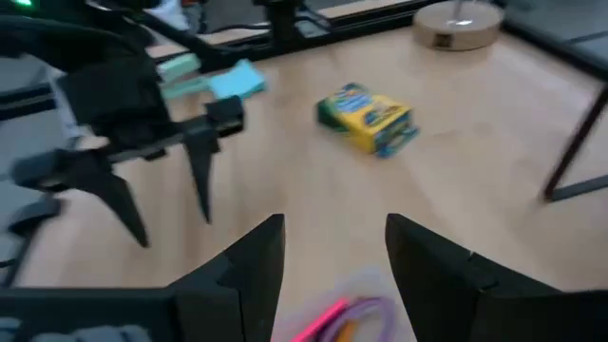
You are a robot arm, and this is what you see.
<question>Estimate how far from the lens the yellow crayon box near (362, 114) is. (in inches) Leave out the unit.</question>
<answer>14.6</answer>
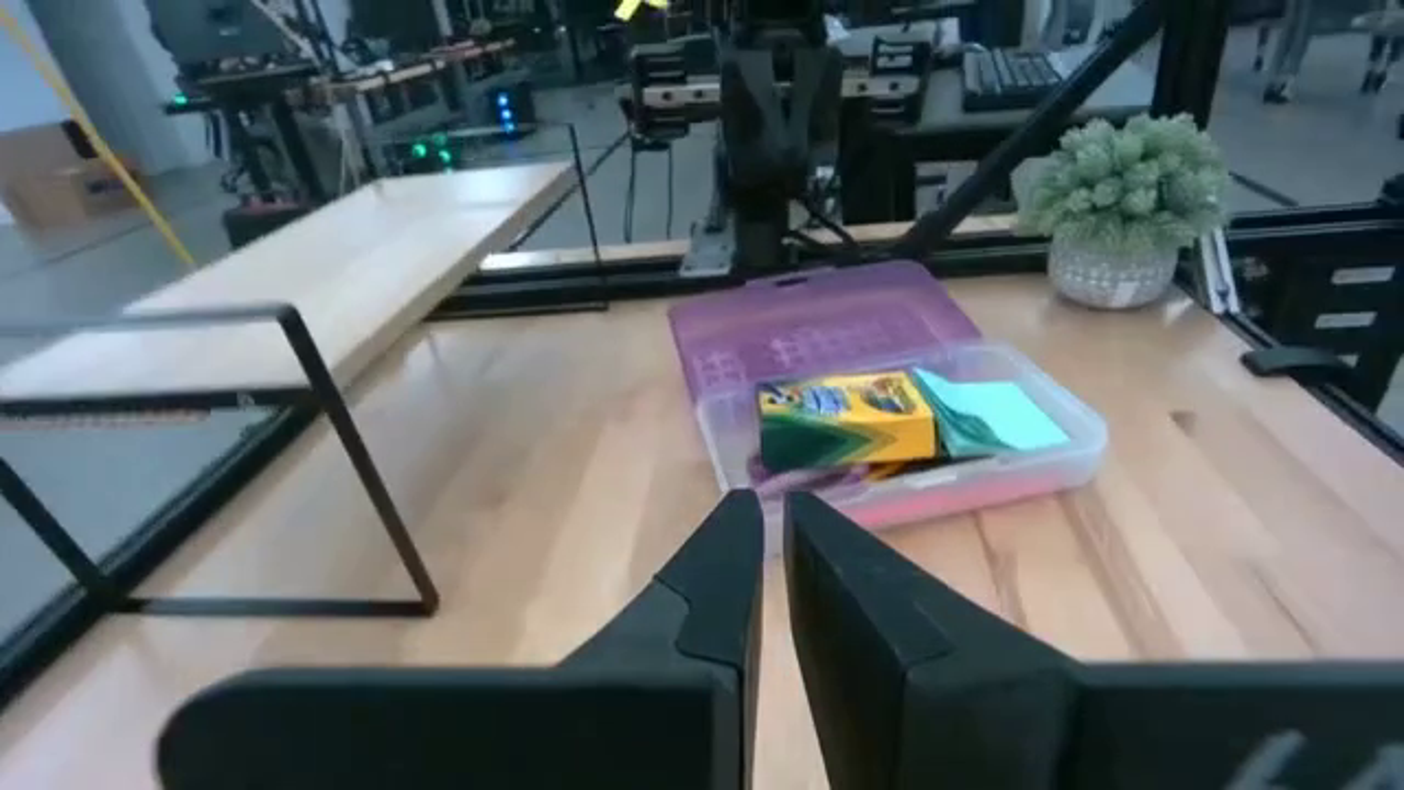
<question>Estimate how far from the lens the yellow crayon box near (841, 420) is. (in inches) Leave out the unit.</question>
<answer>15.7</answer>
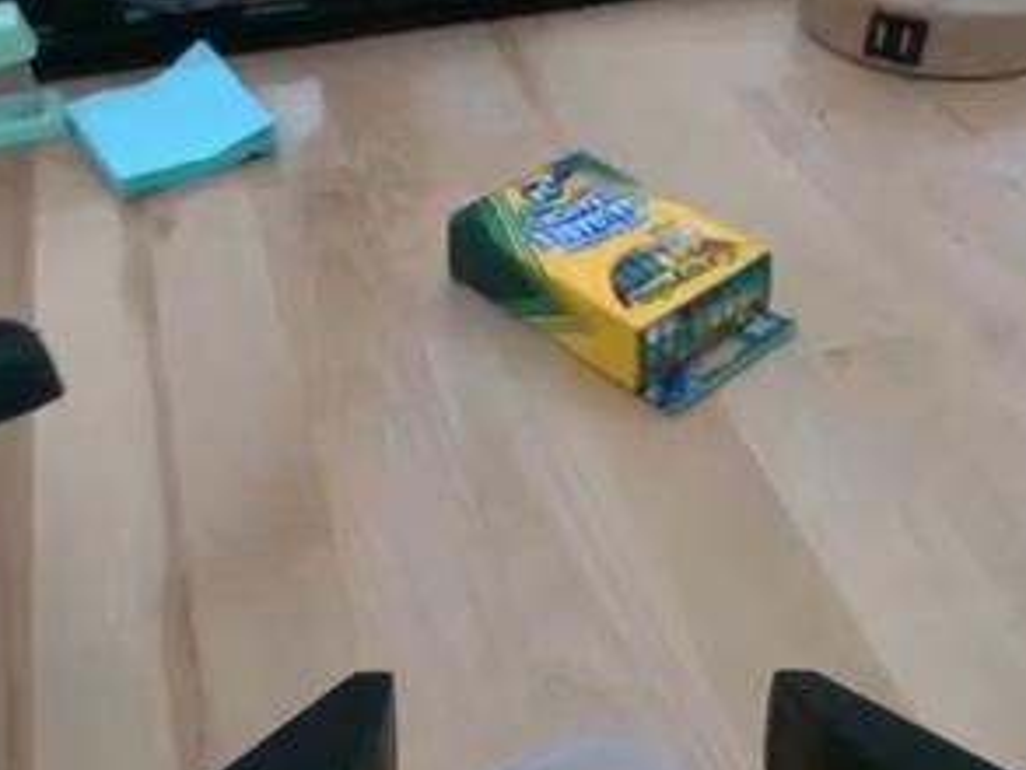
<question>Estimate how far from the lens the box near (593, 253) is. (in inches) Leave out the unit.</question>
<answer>15.9</answer>
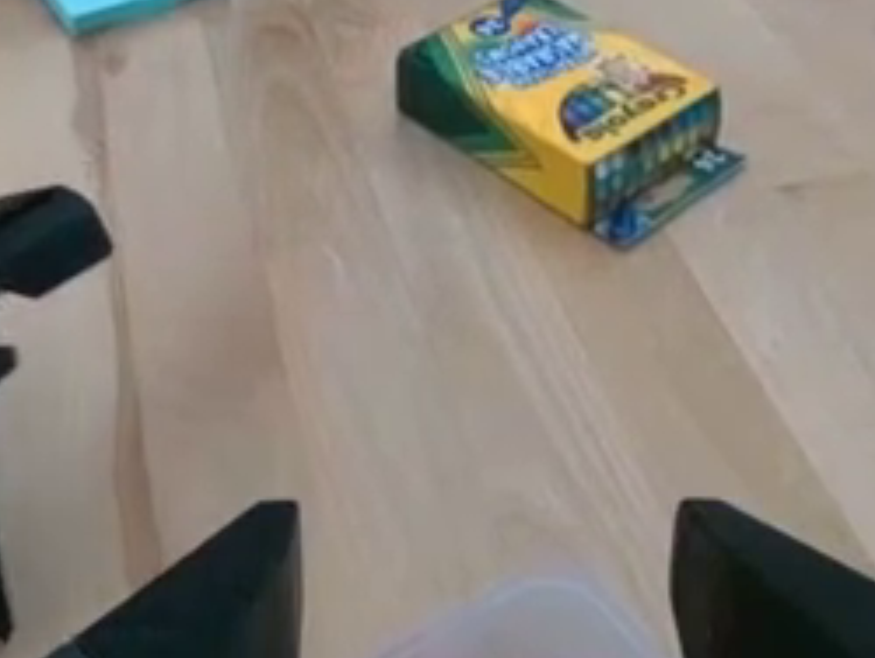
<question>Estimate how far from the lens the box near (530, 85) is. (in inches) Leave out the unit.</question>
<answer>16.0</answer>
